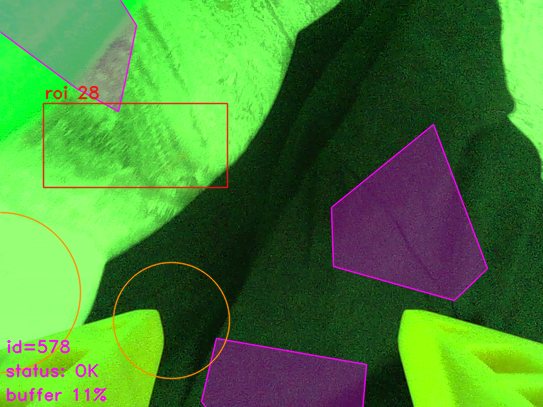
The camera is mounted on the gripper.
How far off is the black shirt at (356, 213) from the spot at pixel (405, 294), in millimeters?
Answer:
50 mm
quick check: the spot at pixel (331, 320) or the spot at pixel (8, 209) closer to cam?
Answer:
The spot at pixel (8, 209)
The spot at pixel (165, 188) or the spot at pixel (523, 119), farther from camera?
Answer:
The spot at pixel (523, 119)
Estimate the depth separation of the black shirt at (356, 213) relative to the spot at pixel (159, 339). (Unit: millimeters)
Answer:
60 mm
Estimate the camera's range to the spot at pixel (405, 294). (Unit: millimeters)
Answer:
164 mm
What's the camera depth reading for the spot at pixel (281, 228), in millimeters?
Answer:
148 mm
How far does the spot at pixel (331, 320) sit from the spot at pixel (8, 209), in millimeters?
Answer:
140 mm
